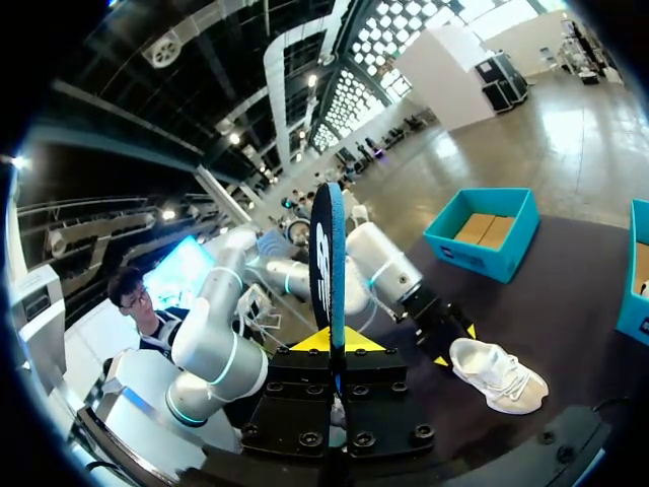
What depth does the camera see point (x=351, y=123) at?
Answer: 282.2 inches.
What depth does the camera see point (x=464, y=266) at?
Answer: 26.3 inches.
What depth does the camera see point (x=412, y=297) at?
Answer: 17.1 inches.
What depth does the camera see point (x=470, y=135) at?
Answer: 150.1 inches.
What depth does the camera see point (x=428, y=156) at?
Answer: 184.4 inches.
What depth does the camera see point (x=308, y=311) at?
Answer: 127.8 inches.
